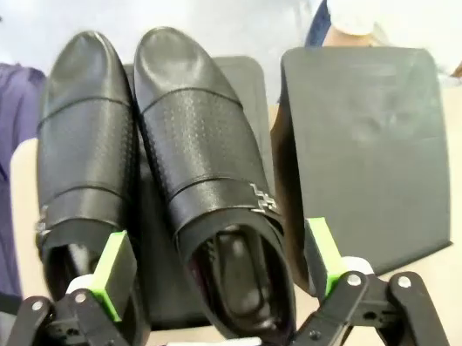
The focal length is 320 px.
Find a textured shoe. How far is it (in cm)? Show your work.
Location: (204, 156)
Opposite edges: (165, 202), (263, 171)
Size in pixels = √((263 - 165)² + (202 - 171)²) = 103 px
True size ≈ 7.4 cm
Distance from the camera = focal length × true size / size in pixels = 320 × 7.4 / 103 = 23.0 cm
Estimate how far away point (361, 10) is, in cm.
41.8
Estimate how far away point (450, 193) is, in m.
0.316
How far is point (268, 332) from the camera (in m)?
0.196
